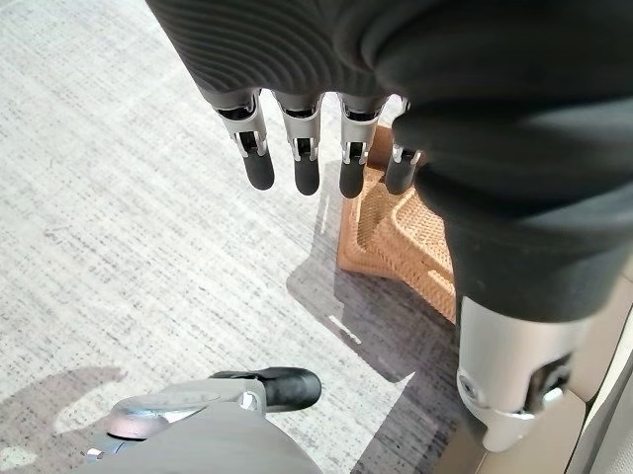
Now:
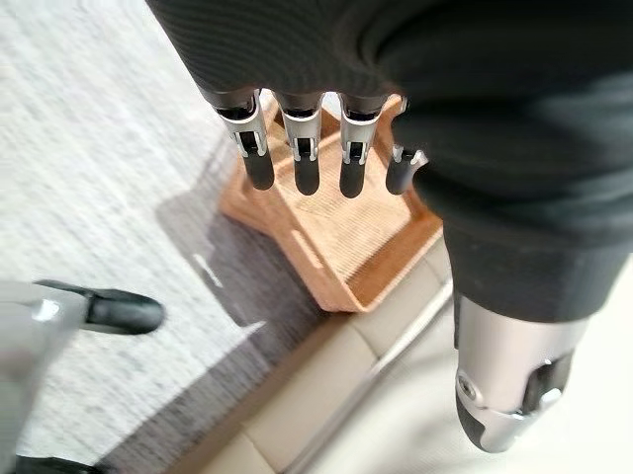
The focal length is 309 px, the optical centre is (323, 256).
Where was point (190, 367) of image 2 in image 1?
[357, 436]
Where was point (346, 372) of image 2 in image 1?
[552, 423]
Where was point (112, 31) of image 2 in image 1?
[216, 144]
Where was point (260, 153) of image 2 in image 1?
on the gripper
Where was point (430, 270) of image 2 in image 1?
hidden
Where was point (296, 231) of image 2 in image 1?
[433, 271]
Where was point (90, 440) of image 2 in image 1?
out of view
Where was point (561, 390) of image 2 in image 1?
on the gripper
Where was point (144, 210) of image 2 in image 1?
[278, 287]
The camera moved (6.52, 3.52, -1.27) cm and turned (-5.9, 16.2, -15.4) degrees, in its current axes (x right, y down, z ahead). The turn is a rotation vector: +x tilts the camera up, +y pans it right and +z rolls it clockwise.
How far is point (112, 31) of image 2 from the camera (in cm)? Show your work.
Match in image 1: (216, 144)
Lens distortion: small
Corrected for the turn = (216, 144) rotated by (5.9, -16.2, 15.4) degrees = (144, 44)
Shift in x = 144 − 112 = 32 px
Pixels from centre = 144 − 323 = -179 px
Depth = (focal length × move right − pixels from centre × move ahead) / shift = (309 × 6.52 − (-179) × (-1.27)) / 32 = (2014.68 − 227.33) / 32 = 1787.35 / 32 = 55.9 cm
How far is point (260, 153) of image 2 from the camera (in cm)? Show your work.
Match in image 1: it moves with the camera, so can't triangulate
Depth by eye ≈ 14.4 cm
